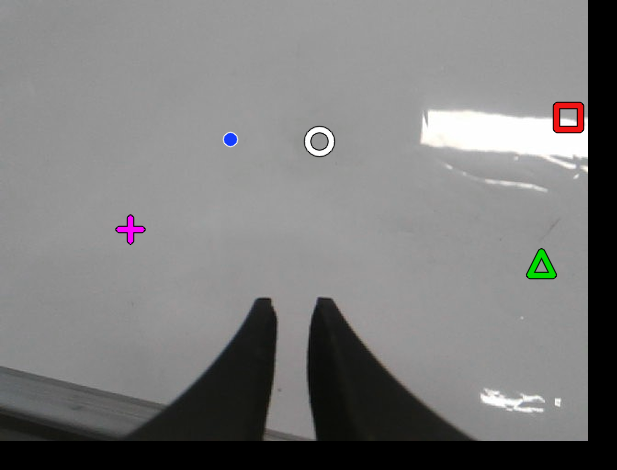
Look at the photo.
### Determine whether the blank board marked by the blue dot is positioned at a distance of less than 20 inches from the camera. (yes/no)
Yes.

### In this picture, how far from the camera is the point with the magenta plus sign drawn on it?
The depth is 10.0 inches.

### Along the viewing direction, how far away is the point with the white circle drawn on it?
Roughly 10.0 inches from the viewpoint.

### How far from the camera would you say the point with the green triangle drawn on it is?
It's about 9.0 inches away.

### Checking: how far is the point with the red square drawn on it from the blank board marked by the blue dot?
Looks like 7.2 inches.

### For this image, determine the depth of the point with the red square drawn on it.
It's about 9.6 inches away.

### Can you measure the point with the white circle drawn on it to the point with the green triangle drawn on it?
It's about 5.1 inches.

